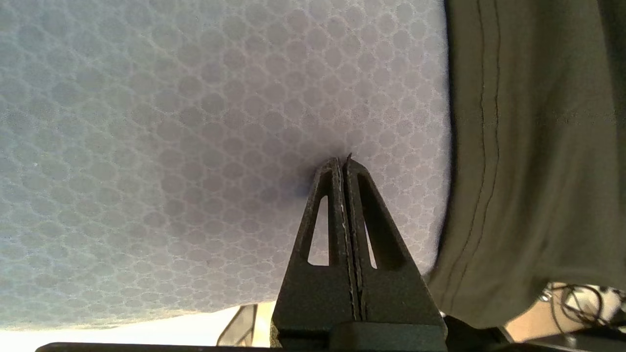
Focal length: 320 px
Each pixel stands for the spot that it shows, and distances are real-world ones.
I want to know how far the spot at (128,151) is from the spot at (549,166). A rough figure will do. Tell me briefly. -> My estimate is 18 centimetres.
Between the spot at (546,121) and the slate-blue sheet at (146,122), what's closest to the camera? Tell me briefly. -> Going with the slate-blue sheet at (146,122).
i need the depth for the spot at (501,187)
A rough figure will do. Tell me briefly. -> I'd say 15 centimetres.
What's the camera depth reading for the spot at (549,166)? A rough figure will do. Tell me briefly. -> Estimated at 15 centimetres.
Is the spot at (547,142) nearer than 20 centimetres to the camera or not? -> Yes
Between the spot at (501,187) and the slate-blue sheet at (146,122), how far is it? A rough figure will do. Tell me briefly. -> 16 centimetres or so.
i need the depth for the spot at (439,237)
A rough figure will do. Tell me briefly. -> About 17 centimetres from the camera.
Say the depth of the spot at (464,200). A rough figure will do. Tell me briefly. -> 15 centimetres or so.
